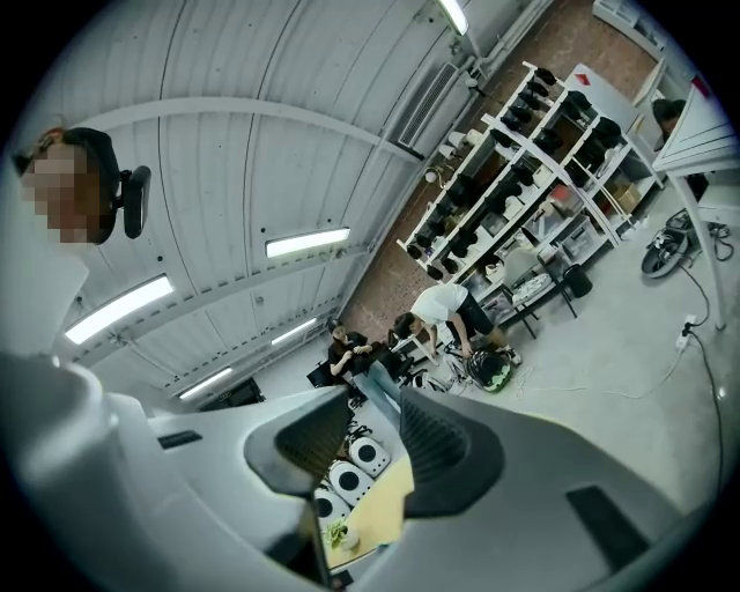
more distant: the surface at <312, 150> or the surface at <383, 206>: The surface at <383, 206>
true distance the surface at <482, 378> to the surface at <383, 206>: 3.17 m
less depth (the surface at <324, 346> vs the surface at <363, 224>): The surface at <363, 224>
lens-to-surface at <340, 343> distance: 1.90 m
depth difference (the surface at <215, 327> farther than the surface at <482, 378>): 0.98 m
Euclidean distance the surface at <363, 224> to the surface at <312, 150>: 1.81 m
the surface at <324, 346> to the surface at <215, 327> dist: 3.15 m
